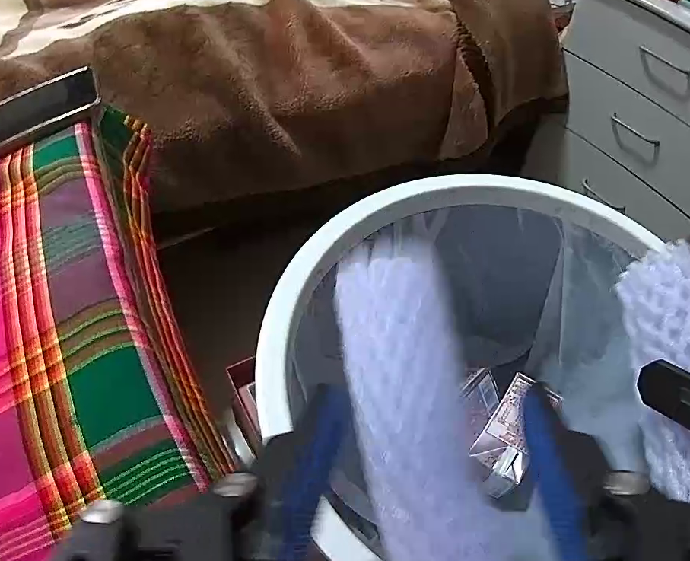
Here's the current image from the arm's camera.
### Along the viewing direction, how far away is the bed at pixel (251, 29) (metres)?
0.535

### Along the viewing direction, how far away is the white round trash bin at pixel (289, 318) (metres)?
0.188

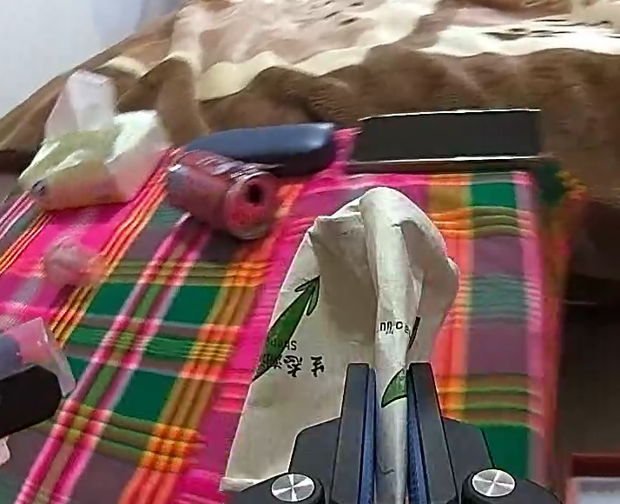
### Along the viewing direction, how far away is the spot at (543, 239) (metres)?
0.317

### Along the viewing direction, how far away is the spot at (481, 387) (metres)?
0.239

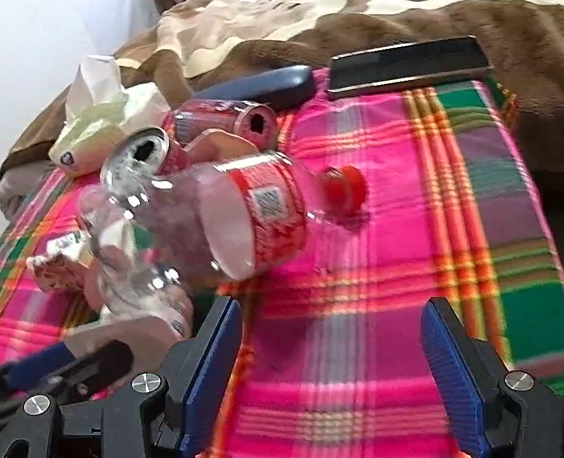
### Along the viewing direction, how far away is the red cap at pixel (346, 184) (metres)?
0.221

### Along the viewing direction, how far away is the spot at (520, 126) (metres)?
0.432

